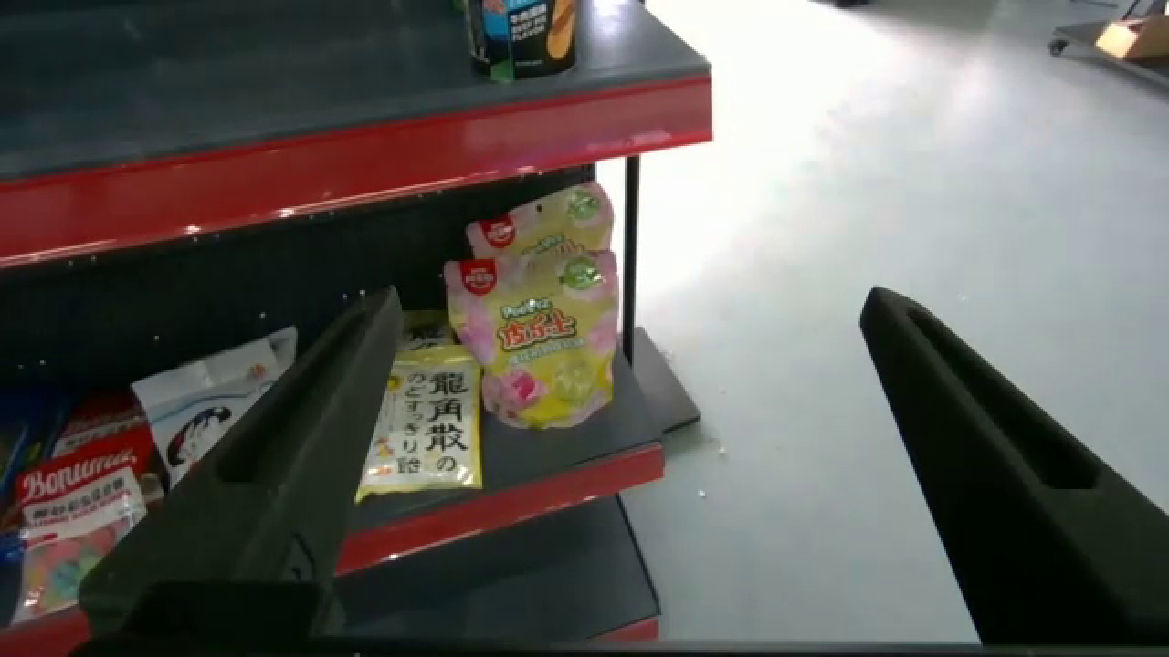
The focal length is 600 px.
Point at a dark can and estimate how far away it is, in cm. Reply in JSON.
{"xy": [521, 30], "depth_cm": 33.8}
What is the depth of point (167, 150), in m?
0.31
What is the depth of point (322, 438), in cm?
8.7
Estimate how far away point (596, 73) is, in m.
0.36
